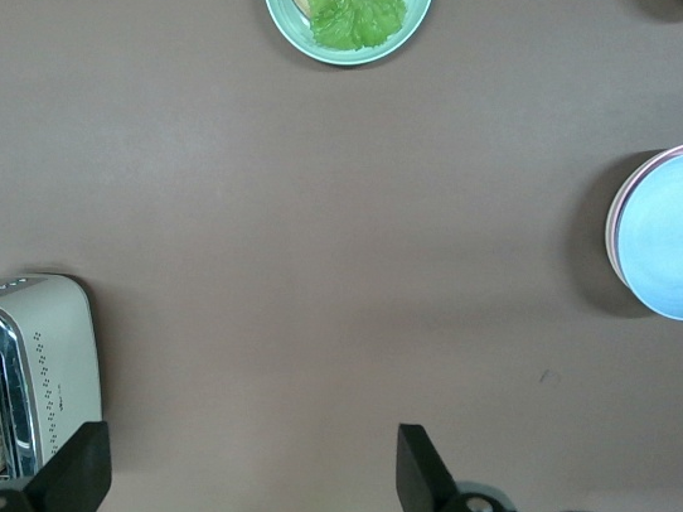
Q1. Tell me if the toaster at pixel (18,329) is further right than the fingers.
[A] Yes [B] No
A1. B

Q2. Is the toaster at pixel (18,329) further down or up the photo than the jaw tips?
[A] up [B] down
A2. A

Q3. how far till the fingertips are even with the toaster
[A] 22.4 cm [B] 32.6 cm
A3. B

